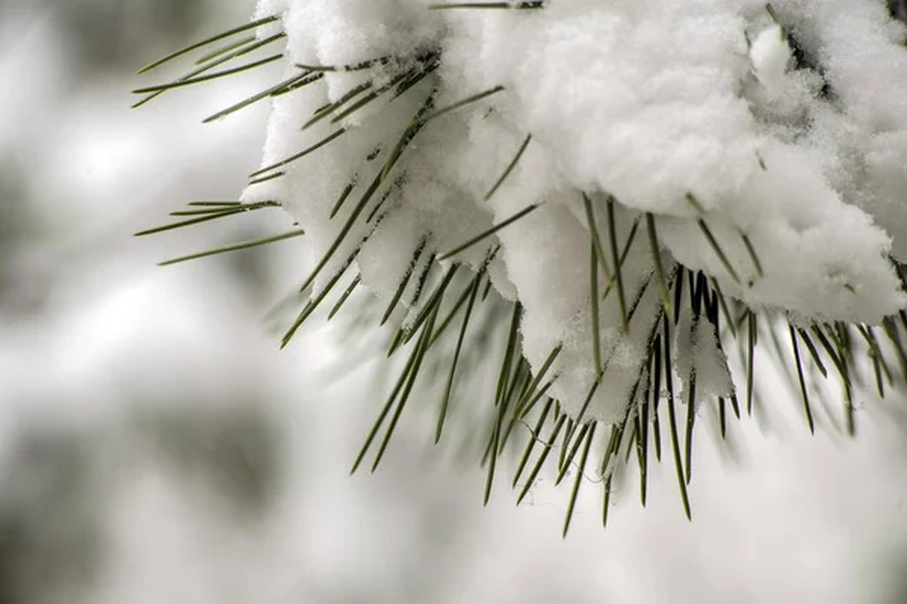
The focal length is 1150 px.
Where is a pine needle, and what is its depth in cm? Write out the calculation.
Location: (236, 246)
Edges: (159, 265), (304, 231)
Apparent size = sqrt((304 - 159)^2 + (265 - 231)^2) = 149 px
Real size: about 3.2 cm
Depth = focal length * real size / apparent size = 1150 * 3.2 / 149 = 24.7 cm
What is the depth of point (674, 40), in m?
0.210
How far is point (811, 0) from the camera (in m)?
0.230
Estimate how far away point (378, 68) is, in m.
0.225
